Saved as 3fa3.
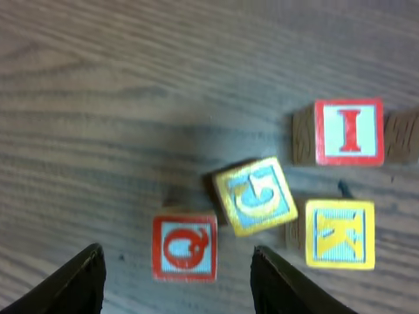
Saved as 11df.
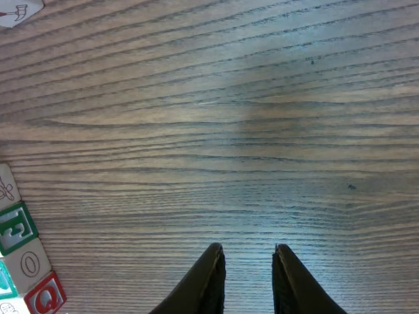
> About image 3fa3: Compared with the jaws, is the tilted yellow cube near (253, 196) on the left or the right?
right
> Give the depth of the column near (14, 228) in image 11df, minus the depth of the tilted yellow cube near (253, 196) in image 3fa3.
7.3 cm
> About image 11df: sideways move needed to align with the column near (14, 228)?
left 16.7 cm
